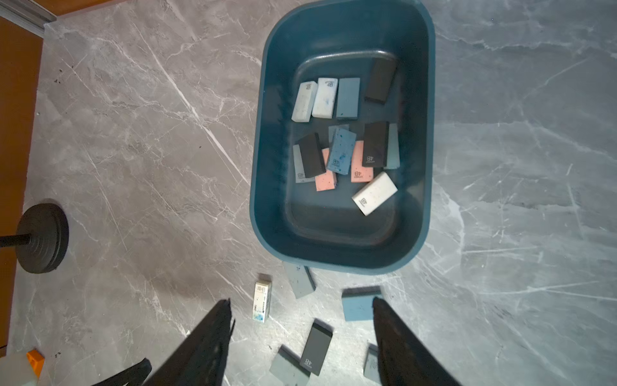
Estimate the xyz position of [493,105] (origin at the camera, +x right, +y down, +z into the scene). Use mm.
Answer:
(204, -81, 229)

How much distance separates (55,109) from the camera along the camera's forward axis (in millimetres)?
413

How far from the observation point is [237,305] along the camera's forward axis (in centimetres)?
28.6

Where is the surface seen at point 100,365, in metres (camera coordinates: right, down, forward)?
(-0.313, 0.258, 0.337)

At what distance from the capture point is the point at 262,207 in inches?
9.08

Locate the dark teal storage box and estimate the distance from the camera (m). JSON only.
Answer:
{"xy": [264, 167], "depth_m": 0.232}

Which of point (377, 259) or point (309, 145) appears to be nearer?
point (377, 259)

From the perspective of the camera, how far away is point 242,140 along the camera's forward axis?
11.92 inches

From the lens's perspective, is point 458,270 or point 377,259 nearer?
point 377,259

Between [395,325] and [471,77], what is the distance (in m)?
0.273

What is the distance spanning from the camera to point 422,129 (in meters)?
0.192

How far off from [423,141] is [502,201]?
11.6 cm

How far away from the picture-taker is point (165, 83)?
1.137ft

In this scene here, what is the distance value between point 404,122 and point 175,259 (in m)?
0.349

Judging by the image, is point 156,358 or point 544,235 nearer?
point 544,235

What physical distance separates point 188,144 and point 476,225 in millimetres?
379

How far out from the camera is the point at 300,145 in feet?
0.839

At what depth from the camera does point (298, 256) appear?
20.4cm
